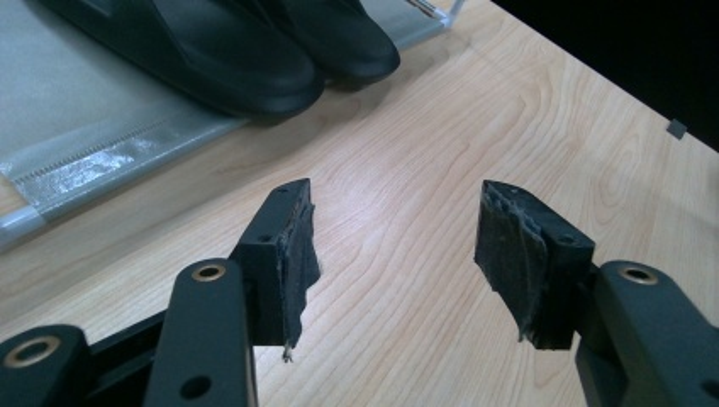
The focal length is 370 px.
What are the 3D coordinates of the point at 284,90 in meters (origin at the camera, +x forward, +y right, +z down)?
(0.237, -0.049, -0.073)

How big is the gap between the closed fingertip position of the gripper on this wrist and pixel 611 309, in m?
0.061

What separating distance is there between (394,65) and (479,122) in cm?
10.6

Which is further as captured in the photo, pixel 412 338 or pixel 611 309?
pixel 412 338

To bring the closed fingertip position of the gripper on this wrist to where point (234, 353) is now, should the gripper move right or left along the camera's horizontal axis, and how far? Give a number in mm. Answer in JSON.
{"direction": "left", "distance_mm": 28}

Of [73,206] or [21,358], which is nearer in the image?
[21,358]

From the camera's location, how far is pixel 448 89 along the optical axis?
37.0 centimetres

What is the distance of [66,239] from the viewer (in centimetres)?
17.9

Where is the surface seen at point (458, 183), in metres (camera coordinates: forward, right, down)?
(0.291, 0.078, -0.016)

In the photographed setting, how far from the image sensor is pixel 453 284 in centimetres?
23.4

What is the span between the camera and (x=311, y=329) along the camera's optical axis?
190mm

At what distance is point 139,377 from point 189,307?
1.5cm

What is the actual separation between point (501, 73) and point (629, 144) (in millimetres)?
169

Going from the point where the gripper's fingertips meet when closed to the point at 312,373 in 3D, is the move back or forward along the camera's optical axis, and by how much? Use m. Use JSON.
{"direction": "forward", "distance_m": 0.067}

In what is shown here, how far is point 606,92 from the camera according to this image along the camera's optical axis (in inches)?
19.18

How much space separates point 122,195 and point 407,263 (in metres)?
0.169

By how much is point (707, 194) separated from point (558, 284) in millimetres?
485

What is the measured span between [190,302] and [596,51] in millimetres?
685

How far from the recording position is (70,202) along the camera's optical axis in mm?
183

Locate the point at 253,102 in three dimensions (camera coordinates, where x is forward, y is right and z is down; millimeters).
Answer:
(230, -67, -63)

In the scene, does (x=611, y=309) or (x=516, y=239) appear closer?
(x=611, y=309)

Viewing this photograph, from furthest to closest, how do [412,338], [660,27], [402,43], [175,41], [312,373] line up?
[660,27], [402,43], [175,41], [412,338], [312,373]

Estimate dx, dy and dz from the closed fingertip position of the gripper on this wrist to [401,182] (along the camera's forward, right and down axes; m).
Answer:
(0.161, 0.021, -0.018)

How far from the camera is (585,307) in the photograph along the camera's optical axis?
0.073 meters

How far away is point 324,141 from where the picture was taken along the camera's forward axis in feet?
0.895

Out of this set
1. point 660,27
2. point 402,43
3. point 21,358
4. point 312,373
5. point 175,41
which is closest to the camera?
point 21,358

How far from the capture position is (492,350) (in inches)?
8.47
